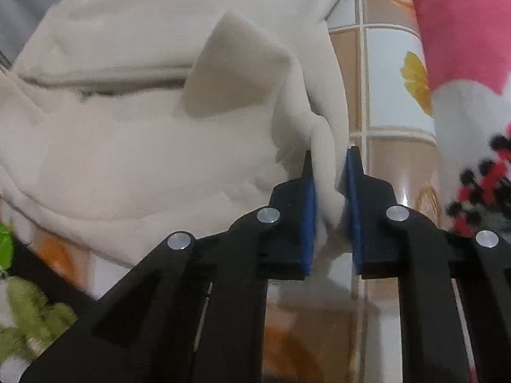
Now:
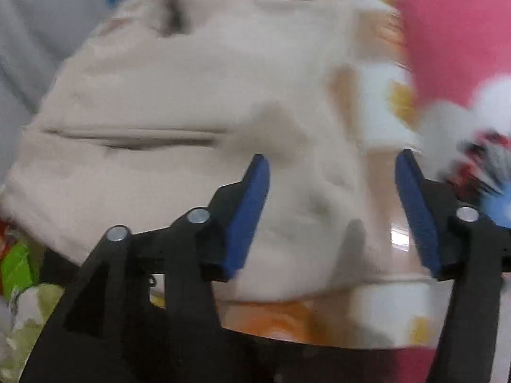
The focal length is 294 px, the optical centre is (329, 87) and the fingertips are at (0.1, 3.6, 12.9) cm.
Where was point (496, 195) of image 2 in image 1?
out of view
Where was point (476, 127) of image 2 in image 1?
[510, 118]
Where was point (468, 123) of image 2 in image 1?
[499, 112]
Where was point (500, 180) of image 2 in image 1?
out of view
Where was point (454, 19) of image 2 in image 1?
out of view
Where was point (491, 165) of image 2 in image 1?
out of view
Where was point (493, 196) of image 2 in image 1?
out of view
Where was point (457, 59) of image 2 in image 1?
[481, 32]
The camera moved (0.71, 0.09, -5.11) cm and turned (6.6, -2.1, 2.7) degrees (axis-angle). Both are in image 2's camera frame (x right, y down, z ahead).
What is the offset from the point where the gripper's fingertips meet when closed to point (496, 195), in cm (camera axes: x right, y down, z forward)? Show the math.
Same point in image 1: out of view, so can't triangulate
Depth by eye: about 15.9 cm
Right of the camera: about 10.9 cm
Down from the camera: about 7.0 cm
Offset = (right, down, depth) - fingertips = (10.9, 7.0, 15.9) - (0.1, 3.6, 12.9) = (10.8, 3.4, 3.0) cm
Between the fingers? no
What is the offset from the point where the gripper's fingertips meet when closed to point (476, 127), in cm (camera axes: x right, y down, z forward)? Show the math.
Same point in image 1: (510, 118)
Lens distortion: too large to triangulate
Depth by eye: about 20.4 cm
Right of the camera: about 11.3 cm
Down from the camera: about 3.1 cm
Offset = (right, down, depth) - fingertips = (11.3, 3.1, 20.4) - (0.1, 3.6, 12.9) = (11.2, -0.5, 7.5) cm
Between the fingers? no
